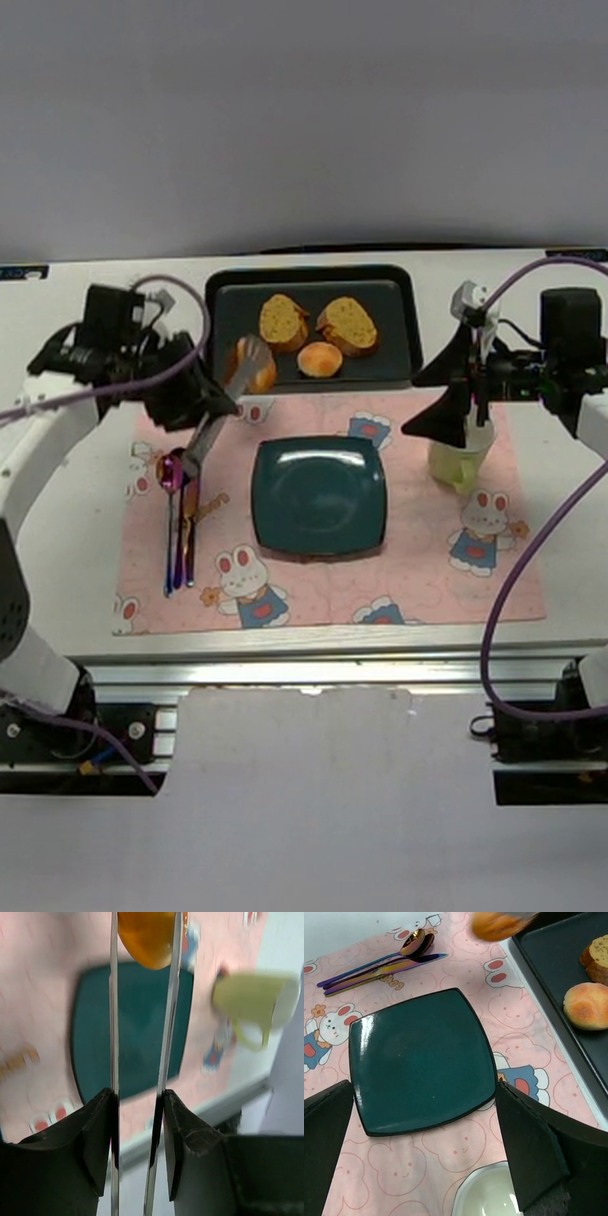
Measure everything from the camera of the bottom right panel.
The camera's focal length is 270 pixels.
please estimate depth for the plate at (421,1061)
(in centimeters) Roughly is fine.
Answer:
35
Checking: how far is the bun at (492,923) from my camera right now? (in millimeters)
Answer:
275
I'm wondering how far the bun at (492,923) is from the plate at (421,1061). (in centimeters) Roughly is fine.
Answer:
18
